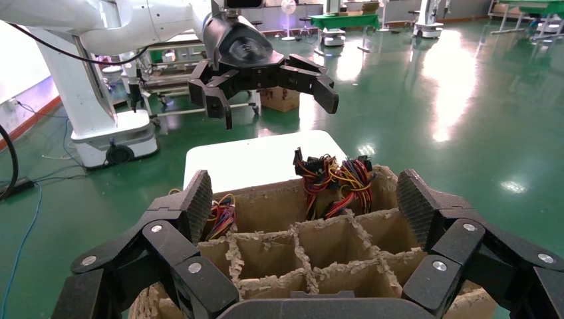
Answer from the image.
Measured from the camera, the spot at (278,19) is 752 centimetres away.
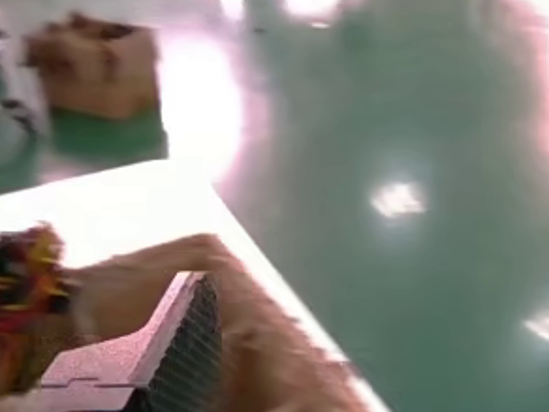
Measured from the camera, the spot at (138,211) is 118 centimetres away.
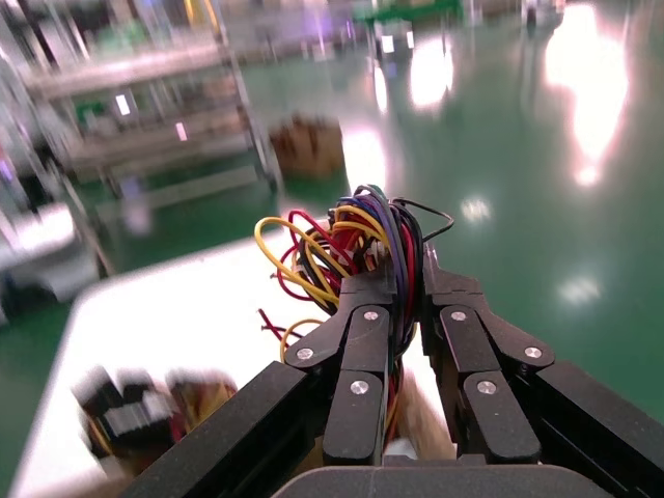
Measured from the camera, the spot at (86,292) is 234 centimetres away.
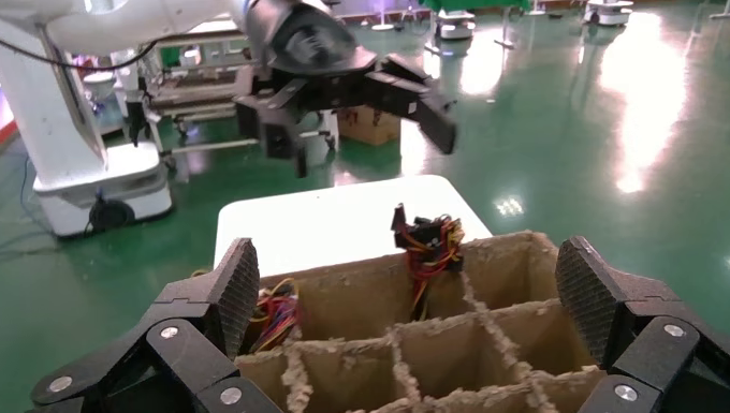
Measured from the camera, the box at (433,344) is 44 centimetres away.
